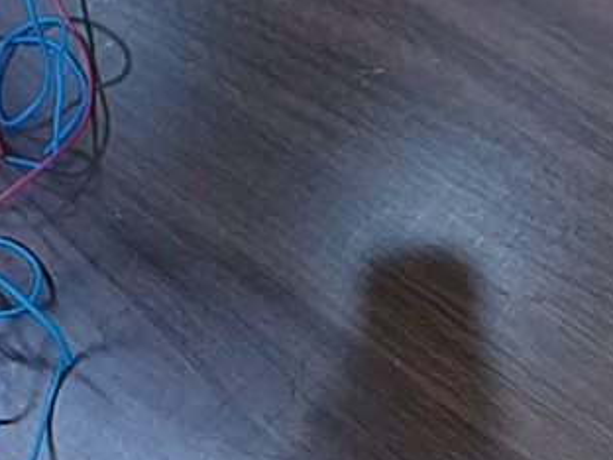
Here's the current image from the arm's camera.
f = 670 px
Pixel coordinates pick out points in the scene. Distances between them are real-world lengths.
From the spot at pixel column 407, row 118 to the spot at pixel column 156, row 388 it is 0.119 m.
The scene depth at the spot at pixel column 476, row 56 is 0.203 m.
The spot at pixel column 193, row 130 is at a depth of 0.217 m.
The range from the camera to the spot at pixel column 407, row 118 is 0.205 m.
